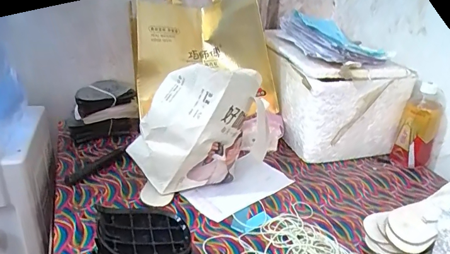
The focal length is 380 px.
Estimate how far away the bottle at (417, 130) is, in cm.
80.3
